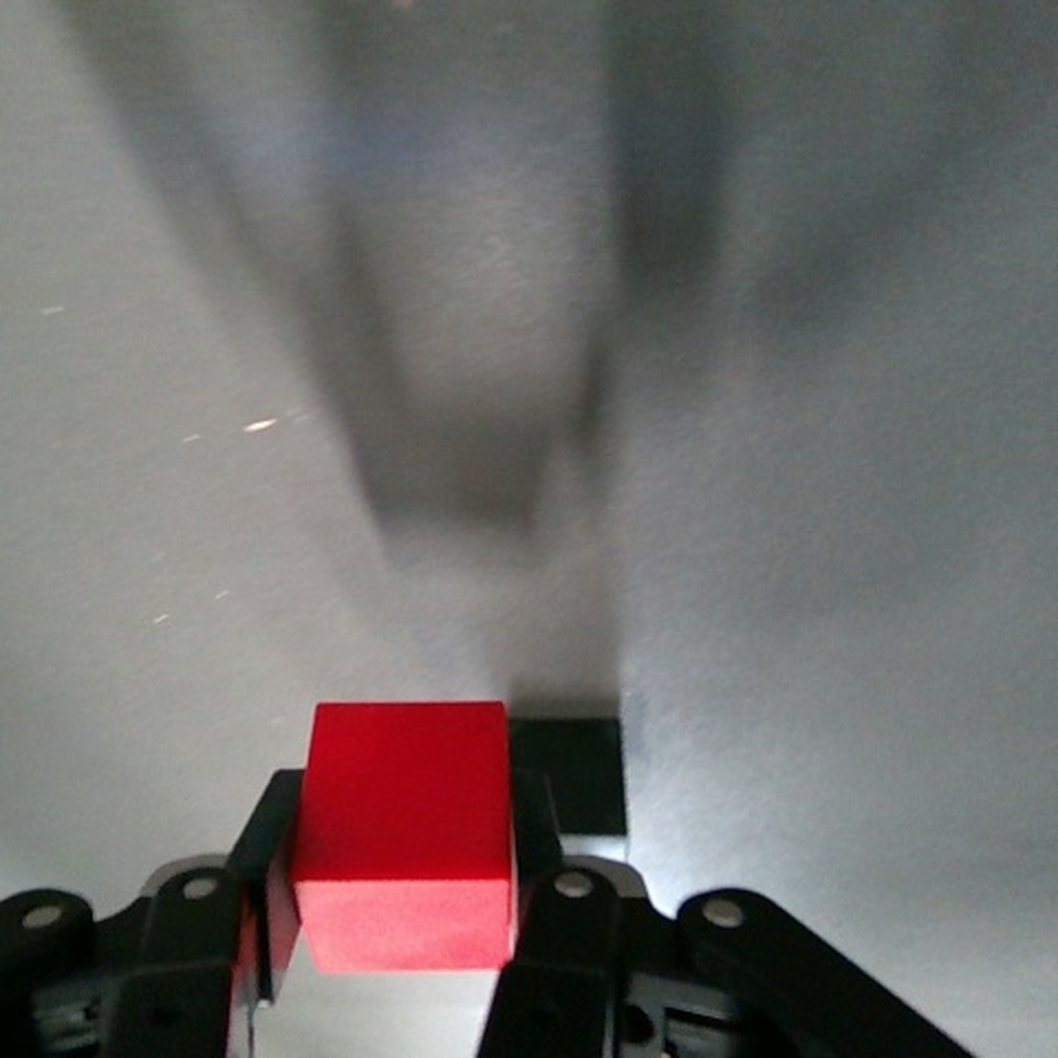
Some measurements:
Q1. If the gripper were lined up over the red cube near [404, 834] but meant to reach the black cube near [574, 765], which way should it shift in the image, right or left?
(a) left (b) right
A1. (b)

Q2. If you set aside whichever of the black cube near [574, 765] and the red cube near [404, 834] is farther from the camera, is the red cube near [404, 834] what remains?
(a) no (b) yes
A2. (b)

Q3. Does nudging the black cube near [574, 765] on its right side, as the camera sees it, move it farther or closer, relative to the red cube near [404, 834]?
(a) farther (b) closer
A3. (b)

